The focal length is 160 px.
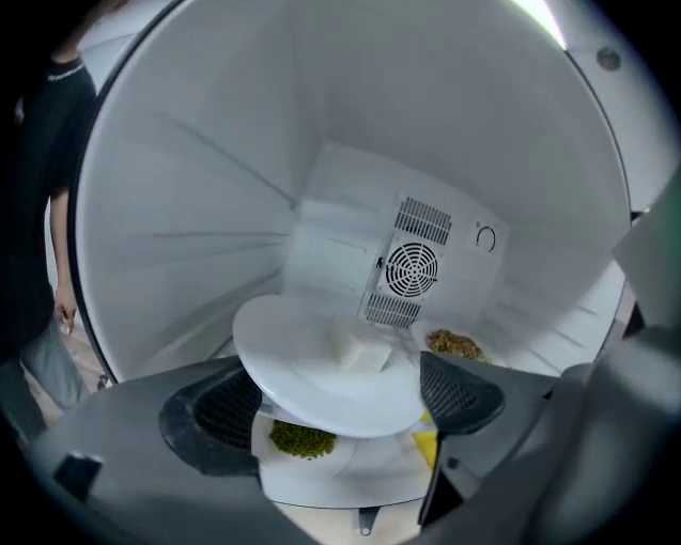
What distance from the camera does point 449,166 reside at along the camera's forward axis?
0.151 metres

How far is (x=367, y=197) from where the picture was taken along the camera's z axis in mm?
188

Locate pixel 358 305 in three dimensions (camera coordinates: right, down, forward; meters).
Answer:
(0.025, 0.046, 0.222)

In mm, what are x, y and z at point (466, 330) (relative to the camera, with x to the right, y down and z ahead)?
(223, 103, 233)

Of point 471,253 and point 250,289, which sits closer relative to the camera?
point 250,289

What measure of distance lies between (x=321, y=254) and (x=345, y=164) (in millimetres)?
118

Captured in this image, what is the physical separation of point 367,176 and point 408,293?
0.537 ft

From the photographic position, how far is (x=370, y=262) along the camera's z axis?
0.208 m

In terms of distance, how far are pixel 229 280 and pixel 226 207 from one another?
0.164ft

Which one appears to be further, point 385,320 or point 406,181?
point 385,320

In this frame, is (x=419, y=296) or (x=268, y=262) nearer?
(x=268, y=262)

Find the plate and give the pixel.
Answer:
(319, 369)

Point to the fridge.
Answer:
[190,212]

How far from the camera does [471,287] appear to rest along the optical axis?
21.9cm

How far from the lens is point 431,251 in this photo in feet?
0.661

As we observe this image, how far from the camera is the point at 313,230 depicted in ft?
0.643

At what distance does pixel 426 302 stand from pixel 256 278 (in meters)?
0.225

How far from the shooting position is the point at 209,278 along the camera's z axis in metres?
0.077

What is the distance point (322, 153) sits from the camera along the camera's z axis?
16.9 cm
